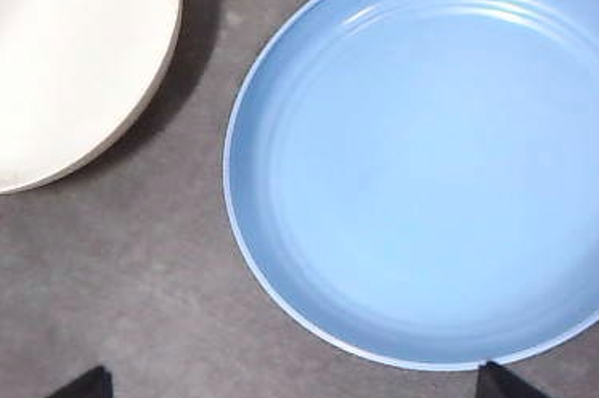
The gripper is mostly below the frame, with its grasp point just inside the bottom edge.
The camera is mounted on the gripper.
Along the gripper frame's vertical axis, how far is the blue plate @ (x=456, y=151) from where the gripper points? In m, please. Move 0.023 meters down.
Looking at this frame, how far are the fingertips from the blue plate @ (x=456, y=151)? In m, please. Around 0.235 meters to the blue plate @ (x=456, y=151).
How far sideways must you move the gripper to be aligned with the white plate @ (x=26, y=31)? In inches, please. 6.3 inches to the left, more or less.
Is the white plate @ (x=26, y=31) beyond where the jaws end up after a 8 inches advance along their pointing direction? Yes
